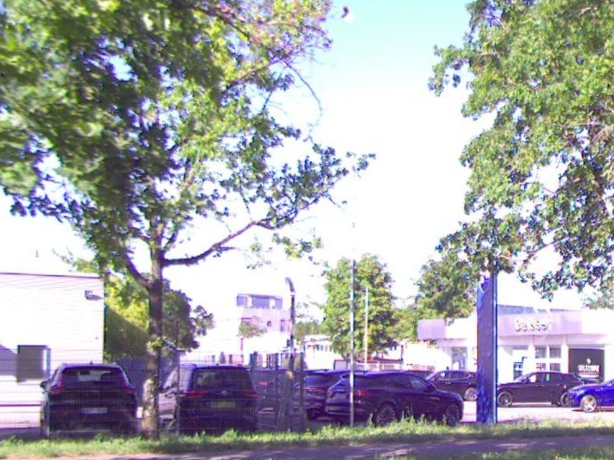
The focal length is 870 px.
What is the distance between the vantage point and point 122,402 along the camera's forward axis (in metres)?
19.4

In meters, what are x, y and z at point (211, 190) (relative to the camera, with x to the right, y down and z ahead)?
(-1.90, -0.76, 19.08)

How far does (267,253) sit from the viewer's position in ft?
55.1

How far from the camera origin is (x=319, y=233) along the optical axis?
16730 mm

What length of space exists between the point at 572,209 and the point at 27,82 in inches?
712

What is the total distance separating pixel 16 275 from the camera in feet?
107

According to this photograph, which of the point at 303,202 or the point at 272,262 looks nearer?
the point at 272,262

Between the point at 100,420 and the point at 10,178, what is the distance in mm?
14761

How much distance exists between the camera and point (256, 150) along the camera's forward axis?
16322mm

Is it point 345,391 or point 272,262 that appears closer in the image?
point 272,262

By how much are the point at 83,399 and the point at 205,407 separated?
2.49 m

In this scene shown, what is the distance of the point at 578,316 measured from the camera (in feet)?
136

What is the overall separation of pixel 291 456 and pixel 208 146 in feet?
21.0

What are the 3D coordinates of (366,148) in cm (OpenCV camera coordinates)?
(124, -157, 1809)

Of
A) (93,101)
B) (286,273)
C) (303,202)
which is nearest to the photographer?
(93,101)

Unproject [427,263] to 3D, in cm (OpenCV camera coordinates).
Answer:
(947, 244, 6837)

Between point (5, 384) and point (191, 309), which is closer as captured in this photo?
point (5, 384)

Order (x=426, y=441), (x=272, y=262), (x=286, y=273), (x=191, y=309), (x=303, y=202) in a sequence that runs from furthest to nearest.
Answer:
(x=191, y=309) > (x=286, y=273) > (x=303, y=202) > (x=272, y=262) > (x=426, y=441)

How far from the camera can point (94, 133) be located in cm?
496

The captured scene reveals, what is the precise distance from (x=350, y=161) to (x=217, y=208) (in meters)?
3.09

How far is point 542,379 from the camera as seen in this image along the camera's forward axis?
39.5 m

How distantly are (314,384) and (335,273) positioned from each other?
5061 centimetres

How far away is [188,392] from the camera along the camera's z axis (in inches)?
761
